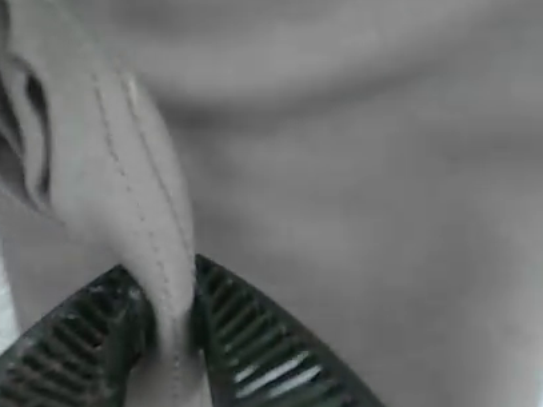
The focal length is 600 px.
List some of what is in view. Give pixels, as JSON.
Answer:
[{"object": "grey shirt", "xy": [346, 107]}]

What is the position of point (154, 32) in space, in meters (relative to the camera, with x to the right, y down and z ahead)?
(-0.024, -0.035, 0.123)

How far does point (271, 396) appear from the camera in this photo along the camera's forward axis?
0.091 m

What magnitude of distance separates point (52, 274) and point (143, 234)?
0.054m

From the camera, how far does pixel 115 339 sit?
4.00 inches

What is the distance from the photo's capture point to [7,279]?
0.156 m

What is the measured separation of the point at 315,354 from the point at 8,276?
0.094m

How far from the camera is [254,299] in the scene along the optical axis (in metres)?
0.114

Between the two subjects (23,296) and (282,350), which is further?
(23,296)

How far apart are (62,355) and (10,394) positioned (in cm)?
1.1

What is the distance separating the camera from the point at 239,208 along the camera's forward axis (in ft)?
0.472

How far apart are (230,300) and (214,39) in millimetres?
53

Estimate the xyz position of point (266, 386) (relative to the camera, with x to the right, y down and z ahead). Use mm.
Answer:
(-1, 28, 93)

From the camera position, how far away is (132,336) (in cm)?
11.1

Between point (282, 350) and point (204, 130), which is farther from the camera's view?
point (204, 130)

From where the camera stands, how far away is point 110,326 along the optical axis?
0.104 meters

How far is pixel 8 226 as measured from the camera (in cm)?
14.7
